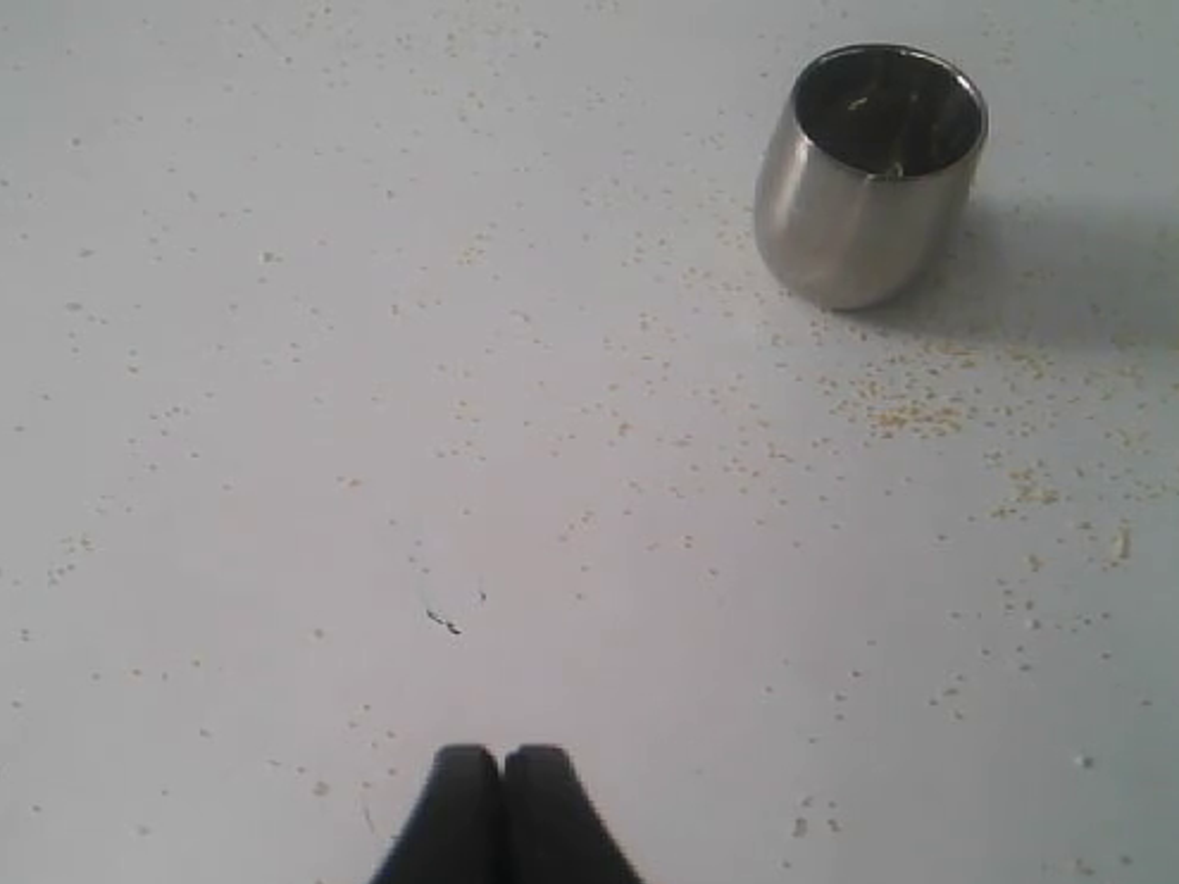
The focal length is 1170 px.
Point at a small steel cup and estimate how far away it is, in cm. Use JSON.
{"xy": [863, 184], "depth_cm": 39.4}
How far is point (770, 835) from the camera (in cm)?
36.2
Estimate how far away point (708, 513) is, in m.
0.418
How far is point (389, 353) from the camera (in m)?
0.457
